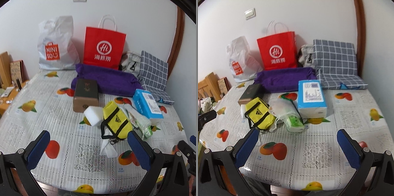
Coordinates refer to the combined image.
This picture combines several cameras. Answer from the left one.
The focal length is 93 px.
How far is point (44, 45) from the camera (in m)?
0.379
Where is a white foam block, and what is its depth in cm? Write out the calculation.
Pixel: (93, 115)
Opposite edges: (93, 106), (93, 126)
Apparent span = 126 - 106 = 20 px
Real span ≈ 5.3 cm
Depth = focal length * real span / apparent span = 93 * 5.3 / 20 = 24.6 cm
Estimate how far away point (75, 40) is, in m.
0.516
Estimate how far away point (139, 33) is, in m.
0.433
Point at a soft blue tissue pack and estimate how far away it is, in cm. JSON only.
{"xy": [148, 104], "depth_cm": 30.4}
